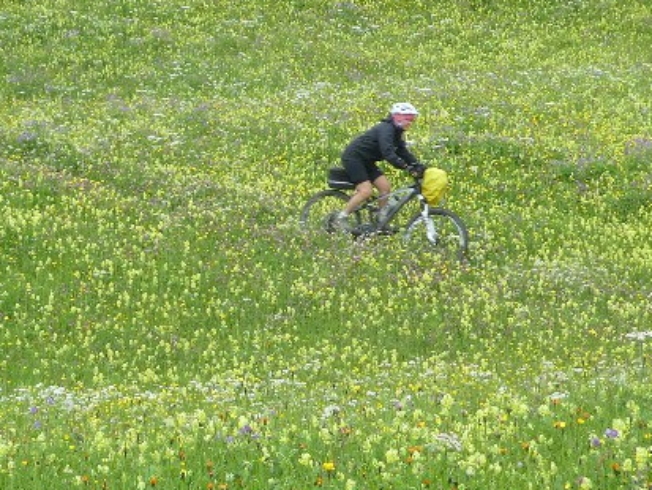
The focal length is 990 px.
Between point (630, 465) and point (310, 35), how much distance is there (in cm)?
2808

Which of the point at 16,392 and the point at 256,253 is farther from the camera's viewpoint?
the point at 256,253

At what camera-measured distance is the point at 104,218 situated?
60.0ft

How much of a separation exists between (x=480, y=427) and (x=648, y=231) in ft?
42.2

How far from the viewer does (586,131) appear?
24449 mm

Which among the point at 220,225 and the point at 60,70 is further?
the point at 60,70

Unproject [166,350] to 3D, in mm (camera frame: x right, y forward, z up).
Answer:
(-2226, 13668, -1456)

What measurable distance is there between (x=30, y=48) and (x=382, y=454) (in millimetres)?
27543

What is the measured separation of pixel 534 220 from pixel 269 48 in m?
15.0

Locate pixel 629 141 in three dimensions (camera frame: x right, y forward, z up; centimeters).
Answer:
(706, 2366, 243)

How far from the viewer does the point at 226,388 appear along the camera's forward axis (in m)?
11.2

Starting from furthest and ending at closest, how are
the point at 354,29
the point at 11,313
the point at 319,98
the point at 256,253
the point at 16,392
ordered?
the point at 354,29
the point at 319,98
the point at 256,253
the point at 11,313
the point at 16,392

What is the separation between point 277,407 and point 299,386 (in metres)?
1.65

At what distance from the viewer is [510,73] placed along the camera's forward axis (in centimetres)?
2967

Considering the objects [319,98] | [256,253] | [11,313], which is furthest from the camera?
[319,98]

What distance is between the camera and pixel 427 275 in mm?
16708

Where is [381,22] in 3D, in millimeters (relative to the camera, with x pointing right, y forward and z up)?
(1881, 34482, 7711)

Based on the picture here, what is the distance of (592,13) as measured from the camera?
34.4 metres

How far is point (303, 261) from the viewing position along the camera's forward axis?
17.1 m

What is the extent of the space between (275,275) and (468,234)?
4.14 meters

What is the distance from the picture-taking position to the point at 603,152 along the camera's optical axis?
23.0 meters

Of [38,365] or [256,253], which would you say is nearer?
[38,365]

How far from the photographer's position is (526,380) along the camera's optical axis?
36.0 feet
